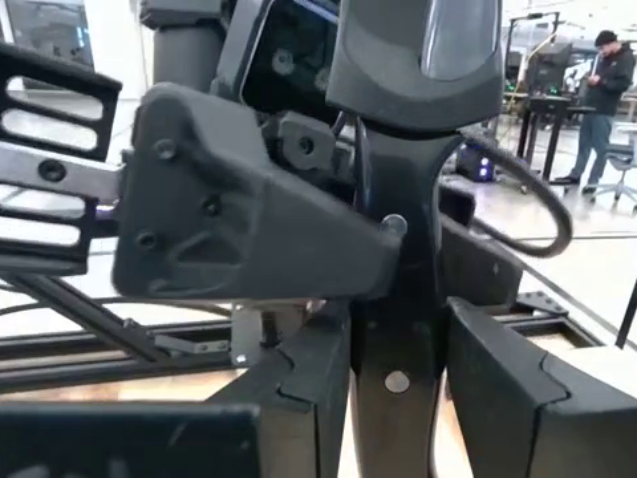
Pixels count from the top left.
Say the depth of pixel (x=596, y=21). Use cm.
454.0 cm
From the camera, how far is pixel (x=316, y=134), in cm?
14.6 cm
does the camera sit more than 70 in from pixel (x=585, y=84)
yes
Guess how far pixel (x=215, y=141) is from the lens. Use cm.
10.3 cm
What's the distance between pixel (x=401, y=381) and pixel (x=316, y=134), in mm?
86 mm
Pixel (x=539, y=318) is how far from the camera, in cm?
54.4 cm
